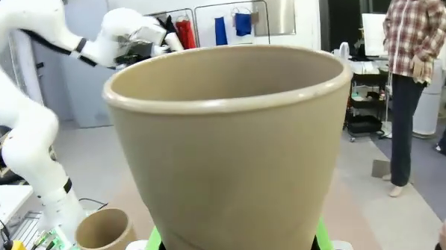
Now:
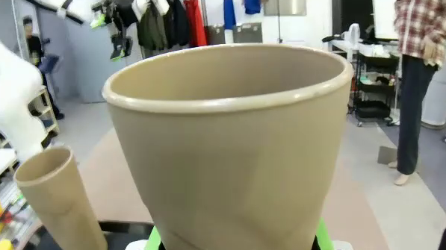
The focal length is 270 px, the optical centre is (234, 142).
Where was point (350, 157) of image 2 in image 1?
[346, 173]
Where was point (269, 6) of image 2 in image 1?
[259, 27]
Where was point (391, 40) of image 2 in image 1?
[380, 55]
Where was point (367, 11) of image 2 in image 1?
[356, 27]
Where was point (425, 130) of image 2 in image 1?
[416, 140]
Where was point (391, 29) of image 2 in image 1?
[381, 48]
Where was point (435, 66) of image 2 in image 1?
[424, 83]
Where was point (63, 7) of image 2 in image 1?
[77, 49]
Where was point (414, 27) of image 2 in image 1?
[404, 48]
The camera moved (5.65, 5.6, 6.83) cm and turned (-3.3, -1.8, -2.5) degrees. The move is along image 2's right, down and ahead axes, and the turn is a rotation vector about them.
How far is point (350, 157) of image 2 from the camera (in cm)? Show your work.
In image 1: (346, 173)
Lens distortion: too large to triangulate
Depth by eye ≈ 200.3 cm
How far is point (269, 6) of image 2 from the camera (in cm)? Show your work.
In image 1: (259, 27)
Lens distortion: too large to triangulate
Depth by eye ≈ 338.3 cm
